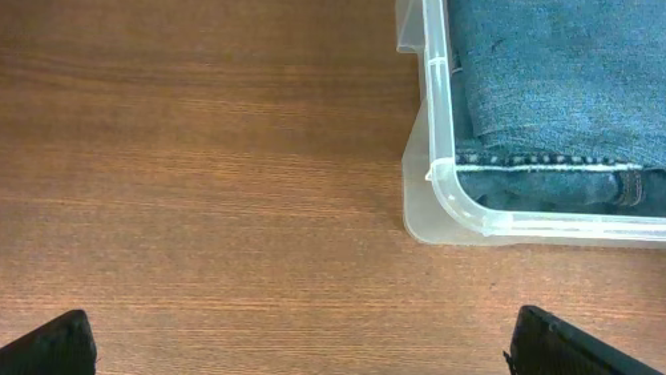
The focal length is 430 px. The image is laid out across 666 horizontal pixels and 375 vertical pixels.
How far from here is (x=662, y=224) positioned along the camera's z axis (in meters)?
0.217

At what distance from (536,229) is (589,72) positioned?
0.101 meters

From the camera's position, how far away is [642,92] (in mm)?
245

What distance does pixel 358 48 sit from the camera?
38.6cm

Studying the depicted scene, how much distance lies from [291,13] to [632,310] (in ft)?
1.202

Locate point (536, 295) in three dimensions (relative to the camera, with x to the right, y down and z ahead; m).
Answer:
(0.151, 0.081, 0.331)

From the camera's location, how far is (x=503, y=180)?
0.830 feet

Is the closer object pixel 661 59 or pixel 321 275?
pixel 661 59

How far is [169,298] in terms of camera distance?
0.305m

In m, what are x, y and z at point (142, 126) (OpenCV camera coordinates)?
(-0.156, -0.050, 0.344)

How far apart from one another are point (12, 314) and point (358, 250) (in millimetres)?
252

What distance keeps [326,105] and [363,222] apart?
0.104 metres

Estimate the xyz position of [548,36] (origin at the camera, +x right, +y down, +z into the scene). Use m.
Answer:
(0.122, -0.086, 0.249)

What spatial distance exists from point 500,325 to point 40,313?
1.085ft

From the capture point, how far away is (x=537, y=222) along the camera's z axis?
0.210m

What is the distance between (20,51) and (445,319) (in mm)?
415

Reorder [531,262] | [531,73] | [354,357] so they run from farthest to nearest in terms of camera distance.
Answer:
[531,262] > [354,357] > [531,73]

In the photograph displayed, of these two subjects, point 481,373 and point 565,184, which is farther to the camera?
point 481,373

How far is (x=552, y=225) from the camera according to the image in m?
0.210

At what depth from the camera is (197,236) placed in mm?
321

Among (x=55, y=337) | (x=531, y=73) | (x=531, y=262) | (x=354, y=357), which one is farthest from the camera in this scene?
(x=531, y=262)

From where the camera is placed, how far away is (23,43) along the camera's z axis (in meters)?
0.357

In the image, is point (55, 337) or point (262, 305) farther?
point (262, 305)
